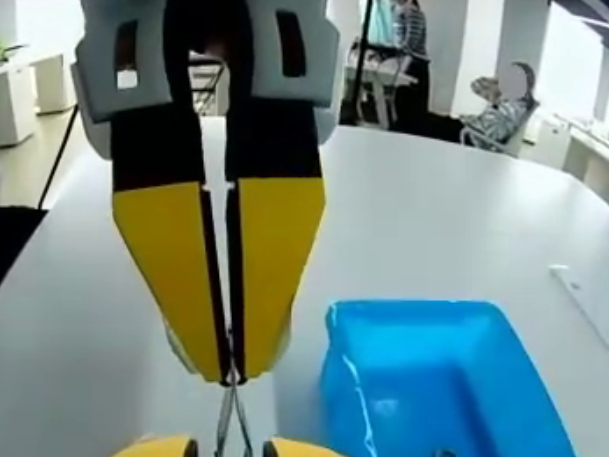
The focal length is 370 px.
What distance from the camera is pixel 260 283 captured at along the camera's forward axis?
0.081m

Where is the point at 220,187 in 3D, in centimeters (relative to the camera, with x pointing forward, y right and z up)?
(41.4, -9.5, 4.8)

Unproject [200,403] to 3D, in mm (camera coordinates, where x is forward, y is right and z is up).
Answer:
(182, -55, -96)

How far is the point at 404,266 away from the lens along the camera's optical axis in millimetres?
331

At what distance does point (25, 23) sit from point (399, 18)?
11.963 ft

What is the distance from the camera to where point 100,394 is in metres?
0.170

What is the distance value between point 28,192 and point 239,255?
7.560ft

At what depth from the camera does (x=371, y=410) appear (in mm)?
195

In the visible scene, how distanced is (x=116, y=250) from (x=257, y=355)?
253 mm

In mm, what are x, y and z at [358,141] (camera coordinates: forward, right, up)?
(640, 99, 153)

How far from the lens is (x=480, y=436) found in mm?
184

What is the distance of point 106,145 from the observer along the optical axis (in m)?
0.083

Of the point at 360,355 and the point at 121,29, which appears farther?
the point at 360,355

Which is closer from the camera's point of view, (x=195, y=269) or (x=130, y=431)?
(x=195, y=269)

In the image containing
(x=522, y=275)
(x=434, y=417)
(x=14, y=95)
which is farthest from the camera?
(x=14, y=95)

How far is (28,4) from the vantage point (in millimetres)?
2550

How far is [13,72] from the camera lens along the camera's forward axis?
2.165 meters

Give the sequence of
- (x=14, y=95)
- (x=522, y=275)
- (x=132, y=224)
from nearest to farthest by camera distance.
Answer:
(x=132, y=224), (x=522, y=275), (x=14, y=95)

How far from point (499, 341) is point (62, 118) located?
4.010m

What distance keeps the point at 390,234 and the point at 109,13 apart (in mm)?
332

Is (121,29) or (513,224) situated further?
(513,224)

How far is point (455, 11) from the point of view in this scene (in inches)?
137.26

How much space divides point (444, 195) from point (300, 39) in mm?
448
